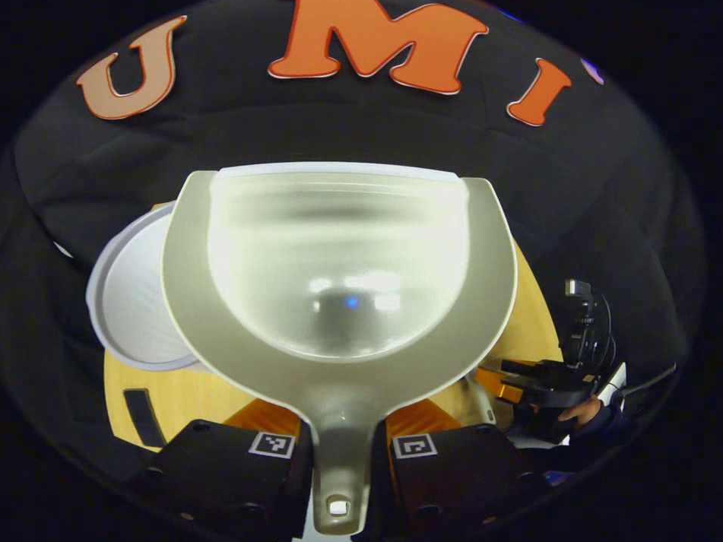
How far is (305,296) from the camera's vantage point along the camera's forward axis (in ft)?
0.486

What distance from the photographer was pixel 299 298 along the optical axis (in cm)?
14.7

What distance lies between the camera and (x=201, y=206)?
5.23 inches

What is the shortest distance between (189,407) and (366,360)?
39.7 centimetres

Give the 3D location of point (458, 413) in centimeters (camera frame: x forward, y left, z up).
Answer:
(35.0, -18.7, -29.4)

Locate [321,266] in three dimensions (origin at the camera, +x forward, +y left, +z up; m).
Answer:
(0.152, 0.025, 0.003)

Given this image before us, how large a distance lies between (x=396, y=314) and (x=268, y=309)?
0.264ft

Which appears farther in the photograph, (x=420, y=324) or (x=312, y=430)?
(x=420, y=324)

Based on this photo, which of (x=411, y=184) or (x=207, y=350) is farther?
(x=411, y=184)

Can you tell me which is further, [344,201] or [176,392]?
[176,392]

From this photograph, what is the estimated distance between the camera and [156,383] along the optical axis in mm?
288

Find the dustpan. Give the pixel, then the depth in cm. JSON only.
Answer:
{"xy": [339, 278], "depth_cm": 15.3}

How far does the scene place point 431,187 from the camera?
156 mm

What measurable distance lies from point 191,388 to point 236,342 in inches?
13.83

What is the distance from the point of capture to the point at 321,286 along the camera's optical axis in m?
0.151

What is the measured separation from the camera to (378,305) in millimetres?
151

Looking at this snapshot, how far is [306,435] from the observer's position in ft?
0.237

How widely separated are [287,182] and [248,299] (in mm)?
90
